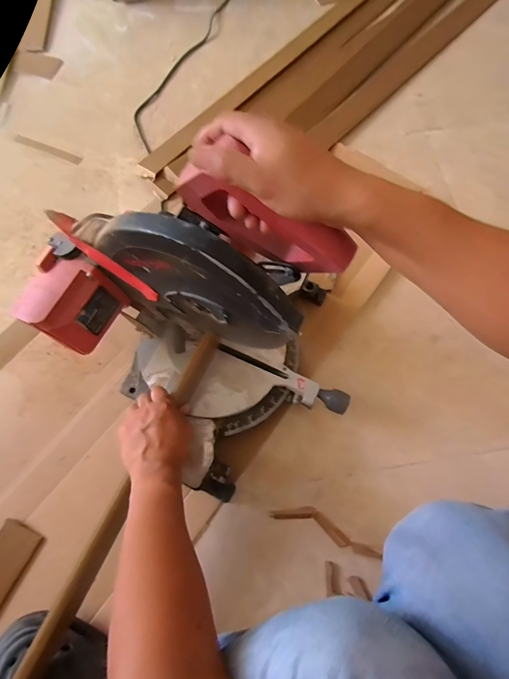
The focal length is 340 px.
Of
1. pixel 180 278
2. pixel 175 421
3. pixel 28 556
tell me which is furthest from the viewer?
pixel 28 556

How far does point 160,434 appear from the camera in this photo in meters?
0.453

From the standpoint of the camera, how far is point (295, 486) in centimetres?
60.7

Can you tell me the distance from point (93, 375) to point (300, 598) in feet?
1.726

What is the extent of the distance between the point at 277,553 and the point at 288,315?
0.438 m

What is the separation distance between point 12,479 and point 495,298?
0.724m

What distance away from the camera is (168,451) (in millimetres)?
443

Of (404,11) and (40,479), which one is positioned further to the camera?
(404,11)

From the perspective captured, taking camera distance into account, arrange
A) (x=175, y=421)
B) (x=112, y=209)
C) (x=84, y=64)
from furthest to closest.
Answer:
1. (x=84, y=64)
2. (x=112, y=209)
3. (x=175, y=421)

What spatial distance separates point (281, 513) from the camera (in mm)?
586

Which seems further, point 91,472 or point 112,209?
point 112,209

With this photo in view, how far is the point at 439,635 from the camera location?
0.770 feet

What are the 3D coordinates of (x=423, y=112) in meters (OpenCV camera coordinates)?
(0.457, -0.616, 0.929)

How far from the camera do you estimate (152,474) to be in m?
0.407

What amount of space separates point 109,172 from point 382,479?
89.4 cm

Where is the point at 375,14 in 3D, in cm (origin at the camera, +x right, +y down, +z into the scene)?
(38.5, -103.5, 109.2)

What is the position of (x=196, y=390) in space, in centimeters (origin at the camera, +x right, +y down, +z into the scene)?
(-9.7, 8.5, 57.1)

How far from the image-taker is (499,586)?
0.229m

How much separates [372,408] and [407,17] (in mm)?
1144

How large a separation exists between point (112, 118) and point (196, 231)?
778mm

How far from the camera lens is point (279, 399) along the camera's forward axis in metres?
0.602

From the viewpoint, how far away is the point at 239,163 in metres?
0.273

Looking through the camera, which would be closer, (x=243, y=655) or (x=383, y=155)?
(x=243, y=655)
